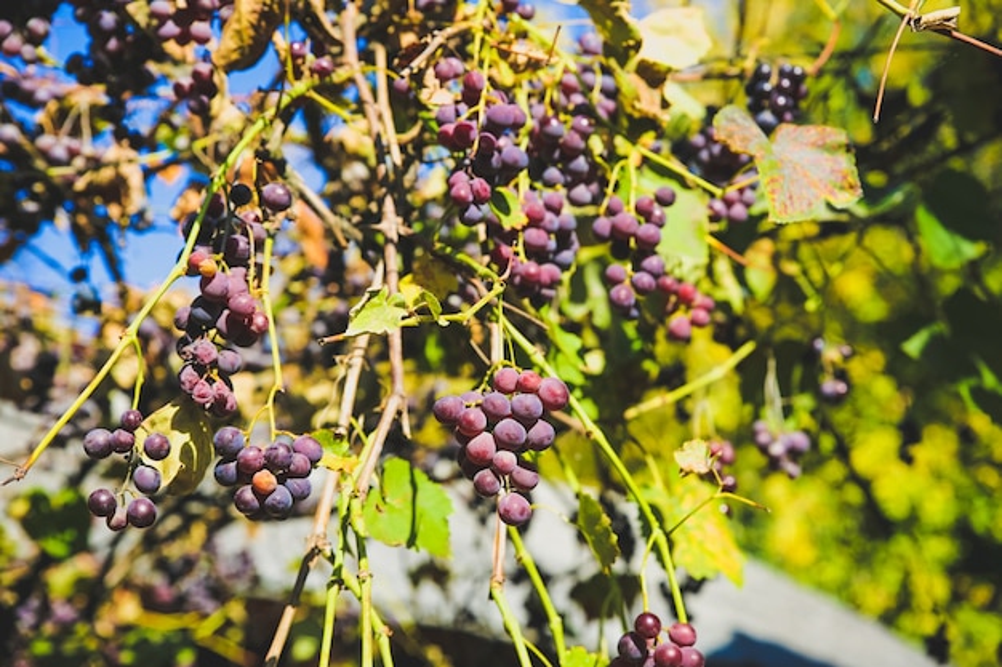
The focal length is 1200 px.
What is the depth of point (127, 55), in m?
0.808
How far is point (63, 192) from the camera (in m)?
0.945
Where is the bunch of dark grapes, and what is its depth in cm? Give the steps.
Location: (224, 296)
Edge pixels: (202, 405), (247, 186)
Size in the image = √((247 - 202)² + (405 - 186)²) = 224 px
Physical size ≈ 10.7 cm
Depth = focal length × physical size / size in the image = 1200 × 10.7 / 224 = 57.3 cm
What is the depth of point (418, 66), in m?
0.681
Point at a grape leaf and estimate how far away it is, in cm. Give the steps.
Location: (794, 165)
Edge pixels: (714, 117), (858, 199)
Size in the image = √((858 - 714)² + (199 - 117)²) = 166 px
Physical size ≈ 9.7 cm
Depth = focal length × physical size / size in the image = 1200 × 9.7 / 166 = 70.1 cm
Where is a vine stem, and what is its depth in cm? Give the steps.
Location: (620, 471)
Edge pixels: (508, 320), (687, 621)
Size in the image = √((687 - 508)² + (621 - 320)²) = 350 px
Physical size ≈ 18.4 cm
Depth = focal length × physical size / size in the image = 1200 × 18.4 / 350 = 63.1 cm
